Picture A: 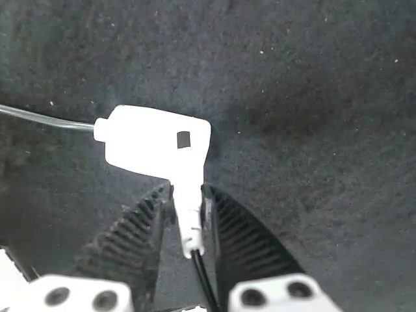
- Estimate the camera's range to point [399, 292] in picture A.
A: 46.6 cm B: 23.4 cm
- B: 23.4 cm
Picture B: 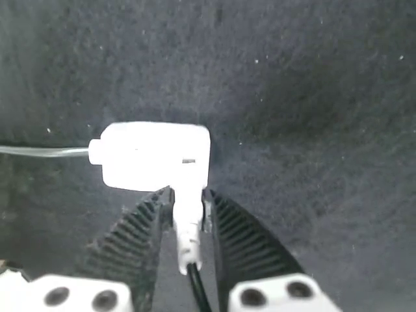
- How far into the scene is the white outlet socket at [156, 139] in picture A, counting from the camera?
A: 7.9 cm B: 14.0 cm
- B: 14.0 cm
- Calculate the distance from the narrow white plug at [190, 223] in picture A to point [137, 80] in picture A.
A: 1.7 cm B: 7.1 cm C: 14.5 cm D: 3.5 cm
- B: 7.1 cm
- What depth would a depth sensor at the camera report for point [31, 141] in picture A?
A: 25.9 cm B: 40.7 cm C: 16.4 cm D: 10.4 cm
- C: 16.4 cm
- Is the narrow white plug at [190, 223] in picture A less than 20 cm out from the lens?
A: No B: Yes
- B: Yes
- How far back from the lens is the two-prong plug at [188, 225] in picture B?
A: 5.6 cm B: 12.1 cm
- B: 12.1 cm
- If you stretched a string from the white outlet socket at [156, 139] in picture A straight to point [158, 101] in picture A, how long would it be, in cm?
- 2.0 cm.
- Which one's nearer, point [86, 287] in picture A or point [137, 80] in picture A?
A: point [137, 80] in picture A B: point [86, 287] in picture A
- B: point [86, 287] in picture A
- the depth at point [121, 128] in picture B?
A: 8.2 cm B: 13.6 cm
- B: 13.6 cm
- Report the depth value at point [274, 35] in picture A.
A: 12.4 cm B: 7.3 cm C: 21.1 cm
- A: 12.4 cm
